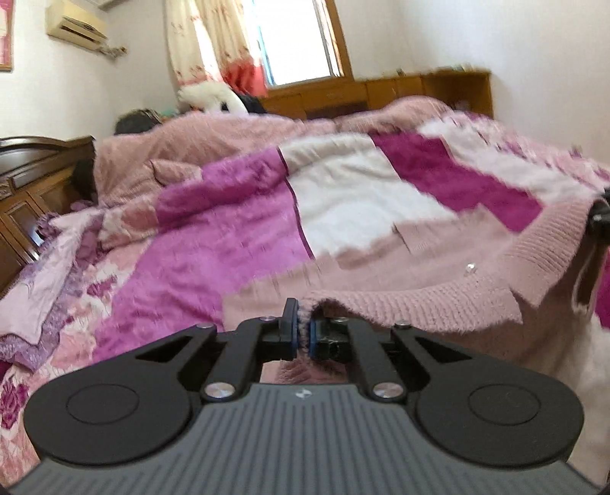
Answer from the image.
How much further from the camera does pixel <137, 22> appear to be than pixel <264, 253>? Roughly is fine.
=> 136 cm.
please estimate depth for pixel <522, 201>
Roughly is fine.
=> 45 cm.
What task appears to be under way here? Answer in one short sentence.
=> A pink knitted garment is being handled on a bed, probably to fold it or lay it flat.
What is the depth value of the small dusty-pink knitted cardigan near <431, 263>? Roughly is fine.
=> 37 cm.
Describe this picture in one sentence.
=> A black and grey gripper reaches over a bed with a magenta, white and floral cover, where a dusty-pink knitted garment is spread out with part of it lifted up, in a room with a curtained window.
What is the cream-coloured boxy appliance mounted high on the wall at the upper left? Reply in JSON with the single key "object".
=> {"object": "air conditioner"}
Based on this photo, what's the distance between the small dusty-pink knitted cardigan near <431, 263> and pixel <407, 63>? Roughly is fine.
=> 303 cm.
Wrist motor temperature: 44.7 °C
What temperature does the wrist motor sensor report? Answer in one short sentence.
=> The wrist motor temperature is 44.7 °C.
